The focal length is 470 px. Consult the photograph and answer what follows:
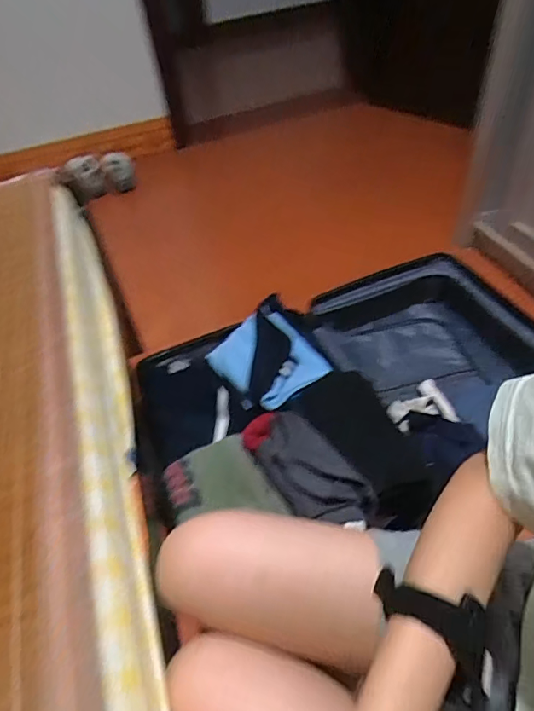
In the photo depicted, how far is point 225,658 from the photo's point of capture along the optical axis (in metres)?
0.395

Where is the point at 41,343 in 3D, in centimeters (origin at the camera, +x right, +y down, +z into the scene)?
(-25.9, -1.4, 54.5)

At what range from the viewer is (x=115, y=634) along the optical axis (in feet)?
1.119

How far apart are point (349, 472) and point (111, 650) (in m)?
0.442

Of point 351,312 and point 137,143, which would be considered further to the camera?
point 137,143

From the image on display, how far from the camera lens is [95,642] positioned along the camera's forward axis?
0.333m

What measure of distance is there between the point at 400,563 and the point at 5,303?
0.548 meters

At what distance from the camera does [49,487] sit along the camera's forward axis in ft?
1.368

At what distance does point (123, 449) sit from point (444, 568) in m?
0.356

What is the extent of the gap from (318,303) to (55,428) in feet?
2.556

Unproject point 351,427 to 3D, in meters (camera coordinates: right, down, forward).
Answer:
(0.151, 0.128, 0.843)

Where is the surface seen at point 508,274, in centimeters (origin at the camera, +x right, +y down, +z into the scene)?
(61.2, -20.6, 119.9)

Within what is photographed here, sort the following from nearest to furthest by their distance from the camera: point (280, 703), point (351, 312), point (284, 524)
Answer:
1. point (280, 703)
2. point (284, 524)
3. point (351, 312)

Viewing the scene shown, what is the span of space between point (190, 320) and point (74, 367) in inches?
43.60

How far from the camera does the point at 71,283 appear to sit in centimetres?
61.8

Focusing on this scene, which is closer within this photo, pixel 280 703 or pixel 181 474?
pixel 280 703

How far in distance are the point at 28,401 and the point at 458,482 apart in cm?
41.4

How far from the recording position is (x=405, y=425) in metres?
0.862

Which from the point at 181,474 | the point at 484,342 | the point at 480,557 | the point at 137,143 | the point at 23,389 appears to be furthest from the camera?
the point at 137,143

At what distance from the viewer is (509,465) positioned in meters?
0.311

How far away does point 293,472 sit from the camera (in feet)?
2.423

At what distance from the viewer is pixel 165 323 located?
62.98 inches

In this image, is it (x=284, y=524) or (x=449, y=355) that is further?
(x=449, y=355)
